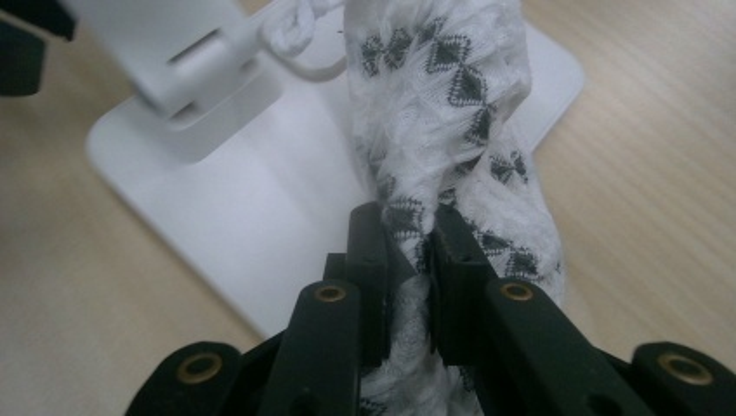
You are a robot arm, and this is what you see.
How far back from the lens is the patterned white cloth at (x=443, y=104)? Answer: 8.4 cm
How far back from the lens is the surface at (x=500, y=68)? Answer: 8.6 cm
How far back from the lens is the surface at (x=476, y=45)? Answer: 8.4 cm
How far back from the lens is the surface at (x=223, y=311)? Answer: 12.7 cm
